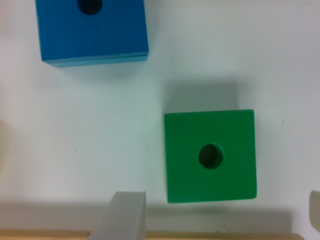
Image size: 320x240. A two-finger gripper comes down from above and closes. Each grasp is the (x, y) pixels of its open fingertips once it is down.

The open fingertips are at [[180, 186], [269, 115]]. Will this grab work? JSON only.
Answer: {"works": false, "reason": "finger_hits_object"}

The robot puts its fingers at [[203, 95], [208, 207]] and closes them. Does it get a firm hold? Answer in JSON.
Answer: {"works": true}

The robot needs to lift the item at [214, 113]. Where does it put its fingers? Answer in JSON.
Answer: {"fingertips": [[147, 154], [259, 149]]}

